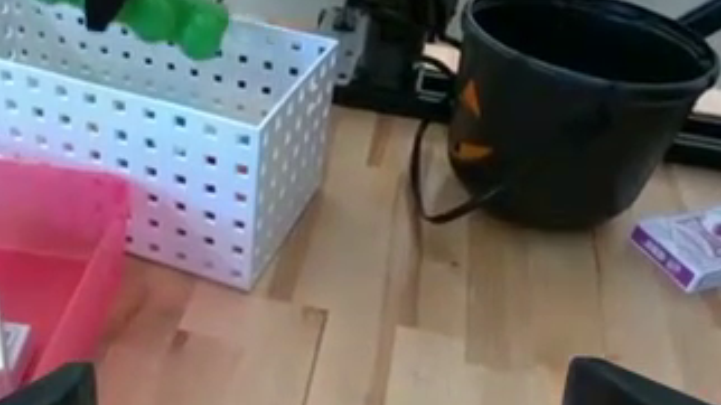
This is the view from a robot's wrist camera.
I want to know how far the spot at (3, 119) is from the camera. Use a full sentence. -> The estimated depth of the spot at (3, 119) from the camera is 45 cm.
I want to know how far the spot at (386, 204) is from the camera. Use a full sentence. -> The estimated depth of the spot at (386, 204) from the camera is 57 cm.
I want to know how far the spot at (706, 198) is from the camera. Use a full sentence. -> The estimated depth of the spot at (706, 198) from the camera is 65 cm.
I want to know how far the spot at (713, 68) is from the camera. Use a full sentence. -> The estimated depth of the spot at (713, 68) from the camera is 53 cm.
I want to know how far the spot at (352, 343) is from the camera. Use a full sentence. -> The estimated depth of the spot at (352, 343) from the camera is 45 cm.
